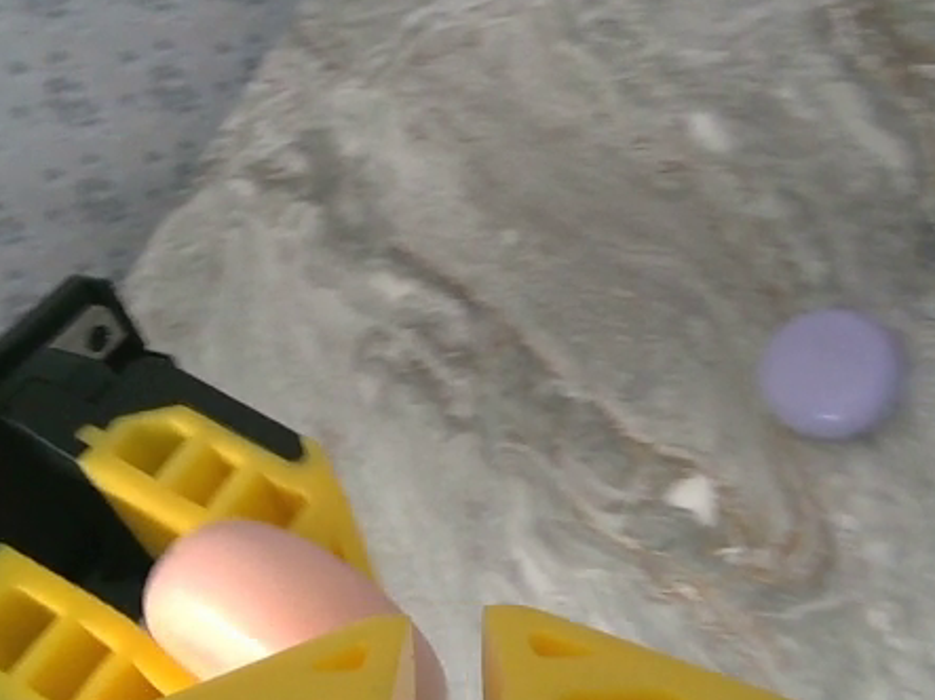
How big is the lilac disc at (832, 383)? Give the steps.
Physical size ≈ 4.9 cm
Endpoints: (832, 308), (832, 439)
Size in pixels = 439 − 308 = 131 px
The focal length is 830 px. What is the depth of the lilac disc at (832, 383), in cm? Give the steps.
Distance from the camera = focal length × physical size / size in pixels = 830 × 4.9 / 131 = 31.0 cm
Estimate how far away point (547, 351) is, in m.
0.404
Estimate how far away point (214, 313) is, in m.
0.595
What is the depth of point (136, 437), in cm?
14.8
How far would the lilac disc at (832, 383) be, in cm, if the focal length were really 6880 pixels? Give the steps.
Distance from the camera = focal length × physical size / size in pixels = 6880 × 4.9 / 131 = 257.3 cm
